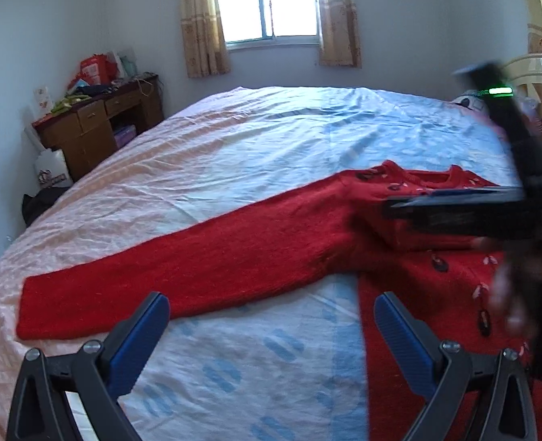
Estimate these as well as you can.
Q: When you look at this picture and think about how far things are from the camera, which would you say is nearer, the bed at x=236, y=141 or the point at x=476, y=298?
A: point at x=476, y=298
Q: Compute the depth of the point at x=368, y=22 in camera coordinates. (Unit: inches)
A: 56.4
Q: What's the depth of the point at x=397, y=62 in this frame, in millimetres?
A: 1586
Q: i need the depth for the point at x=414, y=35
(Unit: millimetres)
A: 1399
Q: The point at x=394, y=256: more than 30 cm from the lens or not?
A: No
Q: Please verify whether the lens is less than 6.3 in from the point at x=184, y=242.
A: No
